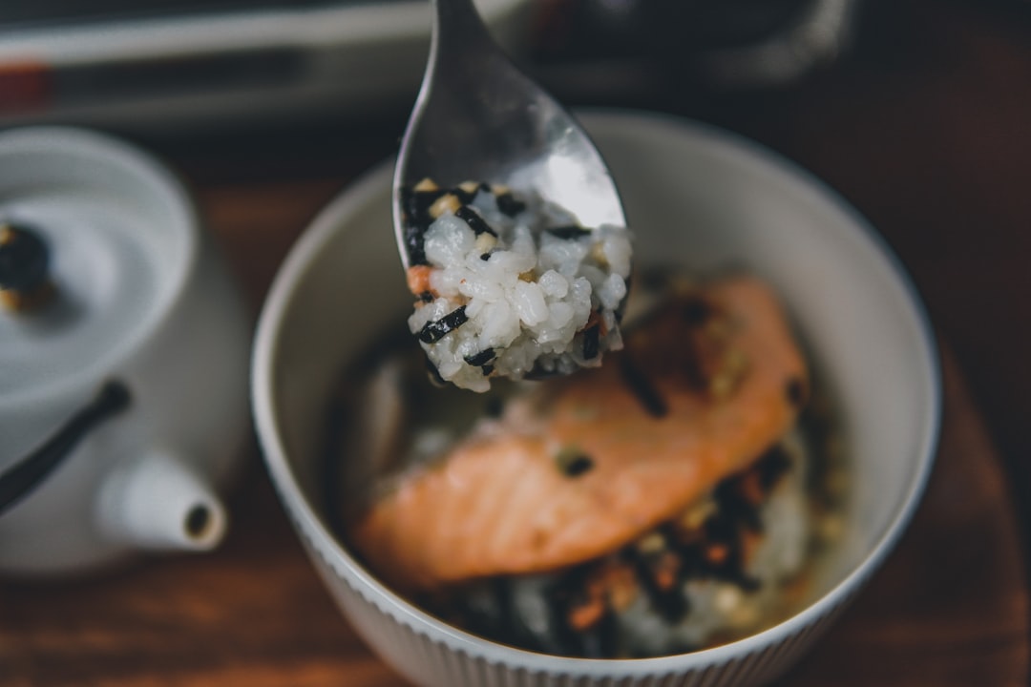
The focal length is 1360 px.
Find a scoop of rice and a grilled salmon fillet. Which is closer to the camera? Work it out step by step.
Scoop of rice: pixel (513, 285), depth: about 23.1 cm
Grilled salmon fillet: pixel (598, 447), depth: about 26.8 cm
Depths: 23.1 < 26.8
Closer: scoop of rice
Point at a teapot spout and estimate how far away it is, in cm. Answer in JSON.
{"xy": [161, 506], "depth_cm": 25.5}
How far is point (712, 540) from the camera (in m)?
0.272
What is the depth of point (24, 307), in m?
0.261
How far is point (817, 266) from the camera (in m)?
0.290
